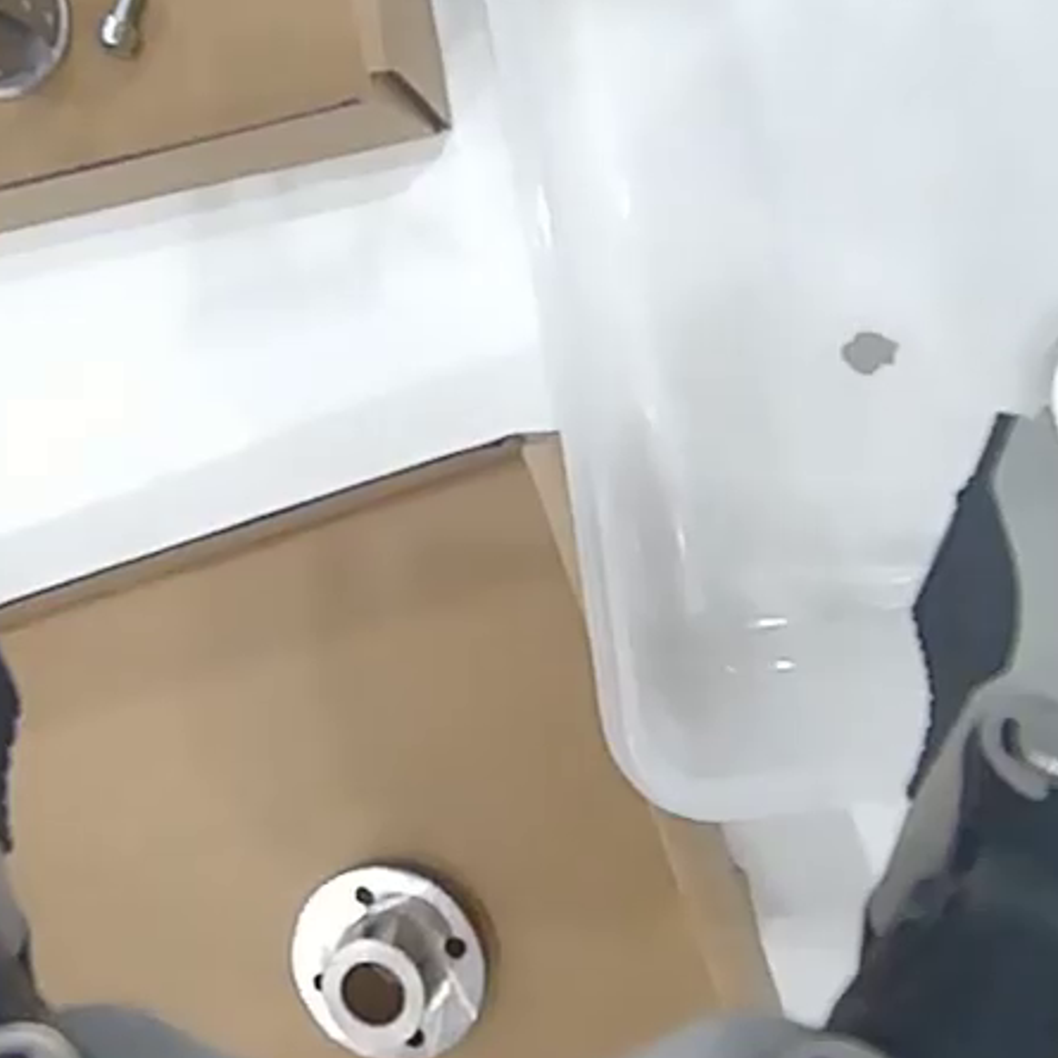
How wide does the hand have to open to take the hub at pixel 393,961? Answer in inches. About 2.1 inches.
